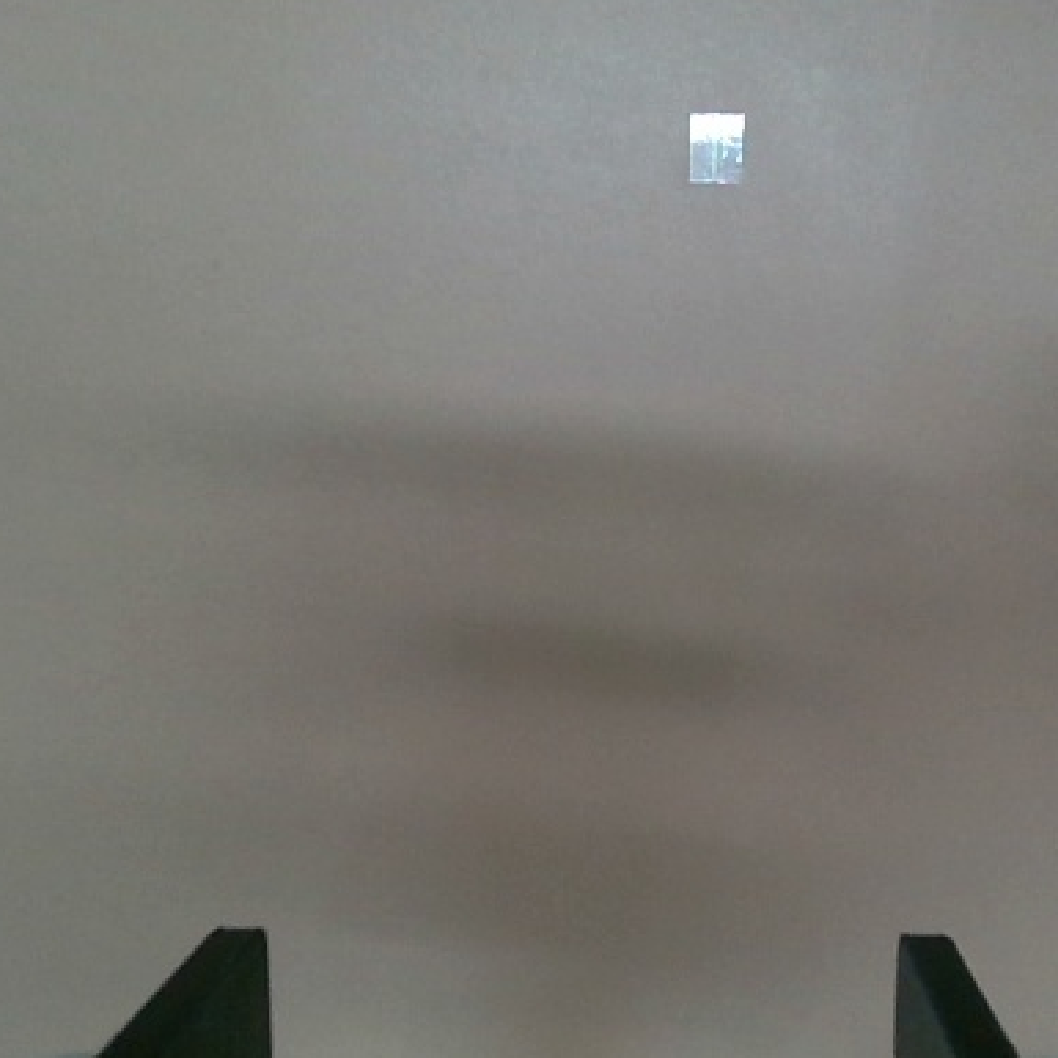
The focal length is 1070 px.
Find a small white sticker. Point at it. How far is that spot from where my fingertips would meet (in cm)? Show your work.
Where the fingertips would meet: at (587, 956), depth ≈ 16.4 cm
Small white sticker: at (715, 130), depth ≈ 47.6 cm
Forward = object depth − fingertip depth = 47.6 − 16.4 = 31.2 cm
Right of the fingertips ≈ 3.8 cm
Down from the fingertips ≈ -25.2 cm
Total distance = √(forward² + right² + down²) = √(31.2² + 3.8² + (-25.2)²) = 40.3 cm
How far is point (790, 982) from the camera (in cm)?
60.5
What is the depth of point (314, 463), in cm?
51.7
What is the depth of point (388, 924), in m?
0.593
